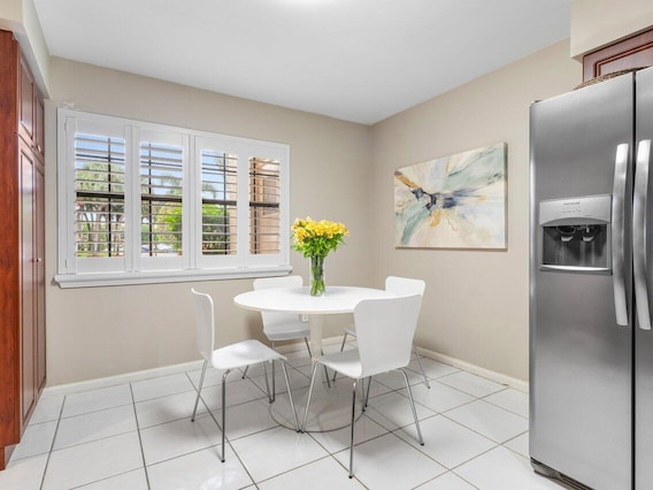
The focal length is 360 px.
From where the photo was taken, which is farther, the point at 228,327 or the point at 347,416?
the point at 228,327

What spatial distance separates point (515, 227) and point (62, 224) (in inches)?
135

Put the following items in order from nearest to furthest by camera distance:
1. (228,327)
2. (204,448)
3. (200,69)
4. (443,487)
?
(443,487), (204,448), (200,69), (228,327)

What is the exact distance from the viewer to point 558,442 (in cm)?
168

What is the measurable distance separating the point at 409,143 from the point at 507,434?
2.71m

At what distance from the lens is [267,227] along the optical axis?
362 cm

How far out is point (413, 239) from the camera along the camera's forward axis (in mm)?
3695

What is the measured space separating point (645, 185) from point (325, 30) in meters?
1.96

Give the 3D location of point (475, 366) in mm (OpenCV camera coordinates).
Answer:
(1280, 1043, 3146)

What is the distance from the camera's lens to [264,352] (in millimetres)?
2288

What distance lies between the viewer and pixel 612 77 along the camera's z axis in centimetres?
160

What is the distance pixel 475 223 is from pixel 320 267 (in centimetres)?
147

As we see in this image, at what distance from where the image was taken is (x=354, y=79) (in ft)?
10.2

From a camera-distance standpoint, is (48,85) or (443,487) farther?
(48,85)

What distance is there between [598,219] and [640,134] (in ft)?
1.15

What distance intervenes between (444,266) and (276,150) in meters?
1.99

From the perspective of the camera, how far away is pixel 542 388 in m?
1.73

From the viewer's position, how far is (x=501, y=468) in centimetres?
184

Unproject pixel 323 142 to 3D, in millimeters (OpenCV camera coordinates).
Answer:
(-33, -1132, 3996)

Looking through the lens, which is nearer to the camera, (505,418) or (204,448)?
(204,448)

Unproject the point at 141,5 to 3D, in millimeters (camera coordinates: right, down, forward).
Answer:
(-1080, -1403, 2113)

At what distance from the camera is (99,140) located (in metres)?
2.83

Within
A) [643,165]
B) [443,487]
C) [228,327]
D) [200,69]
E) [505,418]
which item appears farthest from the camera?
[228,327]
